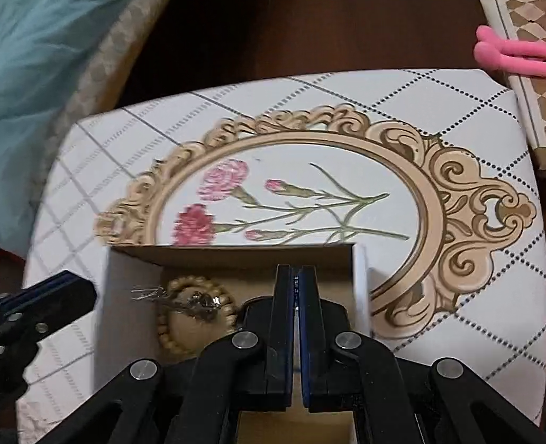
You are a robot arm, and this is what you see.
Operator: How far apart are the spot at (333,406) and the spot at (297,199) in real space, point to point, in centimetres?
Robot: 20.1 cm
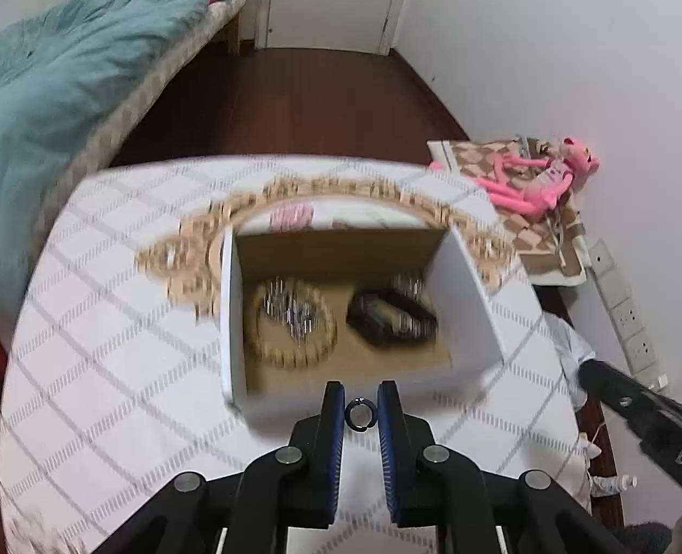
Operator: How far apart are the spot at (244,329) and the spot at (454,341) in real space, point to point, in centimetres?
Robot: 17.4 cm
